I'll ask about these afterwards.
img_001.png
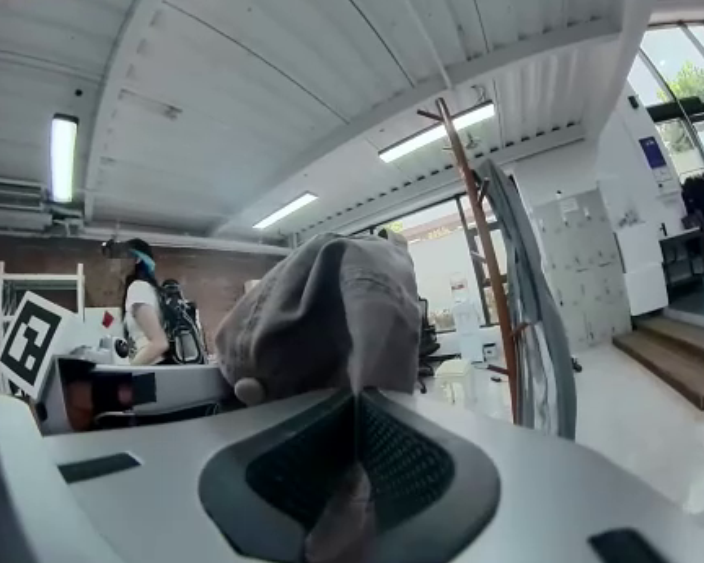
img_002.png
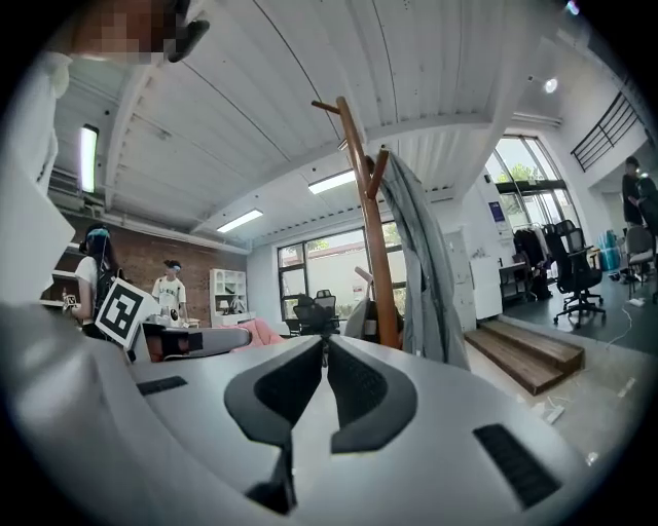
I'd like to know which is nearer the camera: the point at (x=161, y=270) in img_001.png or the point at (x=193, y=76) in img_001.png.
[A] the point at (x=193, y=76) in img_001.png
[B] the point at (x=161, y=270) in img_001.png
[A]
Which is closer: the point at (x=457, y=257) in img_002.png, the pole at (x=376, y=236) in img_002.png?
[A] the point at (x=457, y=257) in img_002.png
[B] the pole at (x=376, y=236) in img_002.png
[B]
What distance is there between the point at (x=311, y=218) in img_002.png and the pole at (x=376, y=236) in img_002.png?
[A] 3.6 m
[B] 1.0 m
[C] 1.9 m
[A]
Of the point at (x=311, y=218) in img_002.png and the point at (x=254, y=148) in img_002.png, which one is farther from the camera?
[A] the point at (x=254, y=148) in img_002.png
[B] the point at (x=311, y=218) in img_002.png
[B]
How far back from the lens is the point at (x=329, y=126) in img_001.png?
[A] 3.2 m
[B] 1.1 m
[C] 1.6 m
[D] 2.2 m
[D]
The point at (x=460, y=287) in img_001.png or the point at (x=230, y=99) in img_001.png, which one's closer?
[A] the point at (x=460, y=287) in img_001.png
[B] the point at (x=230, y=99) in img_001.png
[B]
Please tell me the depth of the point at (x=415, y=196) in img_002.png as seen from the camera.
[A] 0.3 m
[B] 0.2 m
[A]
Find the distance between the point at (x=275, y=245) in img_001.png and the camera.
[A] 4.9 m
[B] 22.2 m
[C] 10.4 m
[A]
